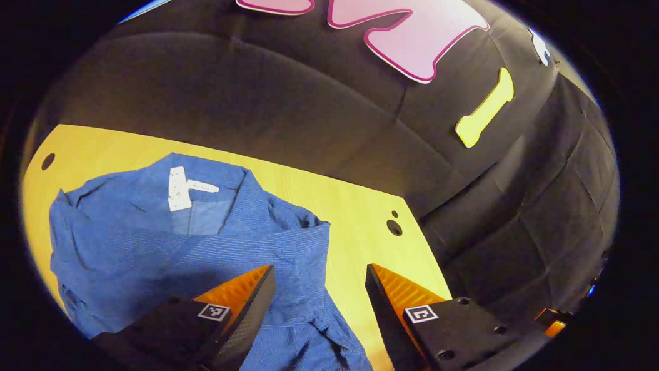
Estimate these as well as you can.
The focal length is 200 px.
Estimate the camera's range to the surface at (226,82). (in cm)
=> Looks like 23.1 cm.
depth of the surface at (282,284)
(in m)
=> I'd estimate 0.217 m.
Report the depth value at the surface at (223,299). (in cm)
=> I'd estimate 7.8 cm.
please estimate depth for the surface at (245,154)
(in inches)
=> Maybe 14.1 in.
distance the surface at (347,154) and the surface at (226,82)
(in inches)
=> About 10.7 in.
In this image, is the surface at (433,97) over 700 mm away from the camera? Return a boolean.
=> false
